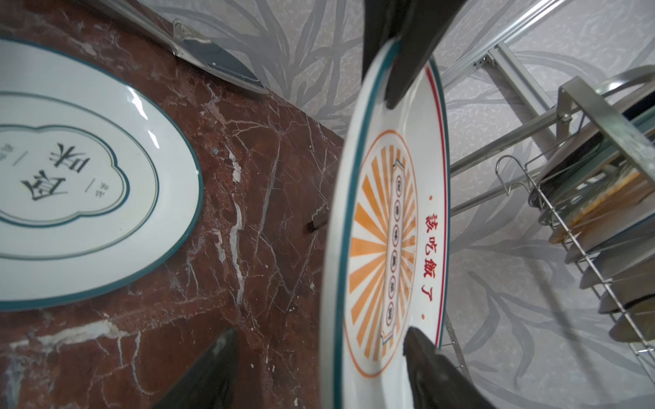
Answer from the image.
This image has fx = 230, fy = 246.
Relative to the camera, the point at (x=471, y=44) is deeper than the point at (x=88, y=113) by 369 millimetres.
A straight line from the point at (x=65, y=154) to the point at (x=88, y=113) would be 46 millimetres long.
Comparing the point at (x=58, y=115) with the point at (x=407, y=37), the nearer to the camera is the point at (x=407, y=37).
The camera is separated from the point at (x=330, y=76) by 573 millimetres.
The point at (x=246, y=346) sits 233 millimetres from the camera.
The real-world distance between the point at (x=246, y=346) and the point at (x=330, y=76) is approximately 562 millimetres.
